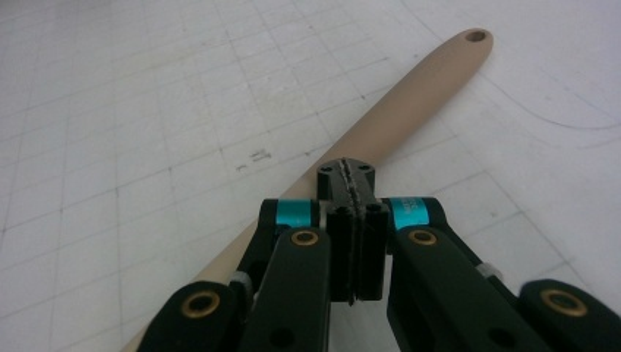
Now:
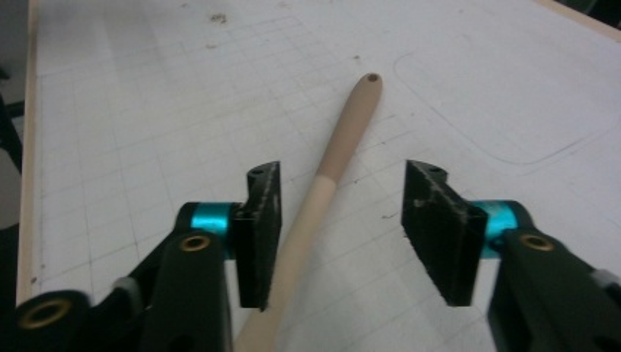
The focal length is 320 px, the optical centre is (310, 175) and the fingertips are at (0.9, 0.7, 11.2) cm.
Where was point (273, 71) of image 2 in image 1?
[237, 7]
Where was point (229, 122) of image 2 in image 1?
[164, 73]
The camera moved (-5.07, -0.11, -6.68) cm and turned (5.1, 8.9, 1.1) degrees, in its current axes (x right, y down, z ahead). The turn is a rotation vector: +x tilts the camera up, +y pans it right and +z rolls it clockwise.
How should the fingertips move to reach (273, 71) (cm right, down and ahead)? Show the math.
In image 1: (237, 7)
Lens distortion: small
Corrected for the turn = (237, 7) rotated by (-5.1, -8.9, -1.1) degrees = (184, 37)
Shift in x = 184 - 273 = -89 px
Pixels from centre = 184 - 310 = -126 px
Depth = (focal length * move right - pixels from centre * move ahead) / shift = (320 * (-5.07) - (-126) * (-6.68)) / (-89) = (-1622.4 - 841.68) / (-89) = -2464.08 / (-89) = 27.7 cm
Right of the camera = (x - centre x) * depth / focal length = (273 - 310) * 27.7 / 320 = -3.2 cm
Down from the camera = (y - centre y) * depth / focal length = (71 - 175) * 27.7 / 320 = -9.0 cm
Offset = (right, down, depth) - fingertips = (-3.2, -9.0, 27.7) - (0.9, 0.7, 11.2) = (-4.1, -9.7, 16.5) cm
Would the fingertips close on that exact spot? no
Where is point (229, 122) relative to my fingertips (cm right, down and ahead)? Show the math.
In image 1: (164, 73)
Lens distortion: small
Corrected for the turn = (164, 73) rotated by (-5.1, -8.9, -1.1) degrees = (102, 100)
Shift in x = 102 - 229 = -127 px
Pixels from centre = 102 - 310 = -208 px
Depth = (focal length * move right - pixels from centre * move ahead) / shift = (320 * (-5.07) - (-208) * (-6.68)) / (-127) = (-1622.4 - 1389.44) / (-127) = -3011.84 / (-127) = 23.7 cm
Right of the camera = (x - centre x) * depth / focal length = (229 - 310) * 23.7 / 320 = -6.0 cm
Down from the camera = (y - centre y) * depth / focal length = (122 - 175) * 23.7 / 320 = -3.9 cm
Offset = (right, down, depth) - fingertips = (-6.0, -3.9, 23.7) - (0.9, 0.7, 11.2) = (-6.9, -4.6, 12.5) cm
Would the fingertips close on that exact spot? no
